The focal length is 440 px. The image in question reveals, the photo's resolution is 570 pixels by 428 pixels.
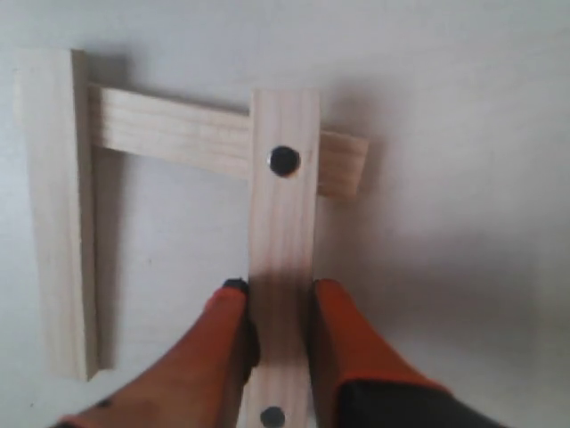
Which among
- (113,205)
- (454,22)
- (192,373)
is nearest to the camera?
(192,373)

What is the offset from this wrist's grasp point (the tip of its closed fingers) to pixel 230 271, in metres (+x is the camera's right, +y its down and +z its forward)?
(-0.017, -0.007, 0.022)

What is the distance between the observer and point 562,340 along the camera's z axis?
0.433 feet

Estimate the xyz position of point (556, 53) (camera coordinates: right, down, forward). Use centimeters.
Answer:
(7.2, -3.8, 11.7)

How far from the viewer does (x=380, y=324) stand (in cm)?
14.0

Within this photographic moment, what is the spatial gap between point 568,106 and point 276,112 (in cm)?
8.1

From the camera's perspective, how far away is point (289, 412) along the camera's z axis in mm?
115

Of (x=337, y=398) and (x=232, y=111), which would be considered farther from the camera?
(x=232, y=111)

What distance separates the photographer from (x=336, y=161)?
12.1cm

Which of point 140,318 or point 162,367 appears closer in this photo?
point 162,367

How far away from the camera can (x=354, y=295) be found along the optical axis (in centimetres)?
14.0

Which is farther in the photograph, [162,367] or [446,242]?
[446,242]

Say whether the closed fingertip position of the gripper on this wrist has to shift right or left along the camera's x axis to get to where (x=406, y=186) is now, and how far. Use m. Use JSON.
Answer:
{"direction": "right", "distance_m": 0.037}

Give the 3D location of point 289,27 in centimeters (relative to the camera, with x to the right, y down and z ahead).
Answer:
(0.2, -4.8, 12.7)

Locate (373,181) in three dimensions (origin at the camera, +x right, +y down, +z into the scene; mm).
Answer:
(27, -4, 132)

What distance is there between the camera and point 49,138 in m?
0.129

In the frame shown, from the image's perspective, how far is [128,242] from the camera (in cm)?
14.6

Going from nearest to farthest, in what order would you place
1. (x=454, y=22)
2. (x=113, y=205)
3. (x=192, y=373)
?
(x=192, y=373), (x=454, y=22), (x=113, y=205)

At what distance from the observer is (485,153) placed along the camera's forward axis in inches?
4.93

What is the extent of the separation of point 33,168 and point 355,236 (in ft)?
0.326

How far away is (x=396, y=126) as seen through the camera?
12.8cm

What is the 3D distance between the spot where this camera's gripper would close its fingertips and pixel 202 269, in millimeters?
36

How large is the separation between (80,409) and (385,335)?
116 mm

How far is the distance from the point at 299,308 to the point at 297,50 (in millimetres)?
73

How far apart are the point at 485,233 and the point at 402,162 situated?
0.032 meters

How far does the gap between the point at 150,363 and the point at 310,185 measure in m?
0.095

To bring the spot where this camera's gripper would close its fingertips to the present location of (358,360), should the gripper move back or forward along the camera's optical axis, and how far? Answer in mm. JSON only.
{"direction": "back", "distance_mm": 42}
